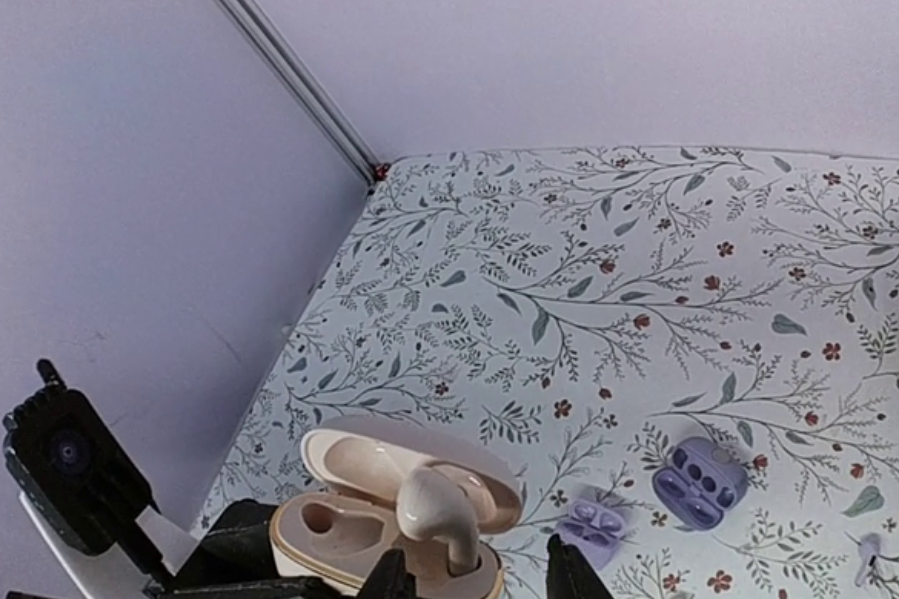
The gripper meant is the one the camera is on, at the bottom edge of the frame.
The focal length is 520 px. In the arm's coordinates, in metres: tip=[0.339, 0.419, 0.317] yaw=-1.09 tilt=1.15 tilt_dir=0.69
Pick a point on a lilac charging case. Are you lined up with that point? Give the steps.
Lilac charging case: at (704, 483)
Going straight down, the gripper lands at: (499, 575)
Gap right in the image ≈ 0.043 m
Gap up in the image ≈ 0.085 m
Image right, in the arm's axes = (cos(yaw), sin(yaw)) = (cos(-1.09), sin(-1.09)) = (0.462, -0.887)
Image up, in the arm's axes = (-sin(yaw), cos(yaw)) = (0.887, 0.462)
Move = gap right · image right + gap up · image up = 0.043 · (0.462, -0.887) + 0.085 · (0.887, 0.462) = (0.095, 0.001) m
New position = tip + move = (0.339, 0.419) + (0.095, 0.001) = (0.434, 0.420) m
Length of the move = √(0.095² + 0.001²) = 0.095 m
Lined up (within 0.02 m)? 0.095 ≥ 0.02, so no
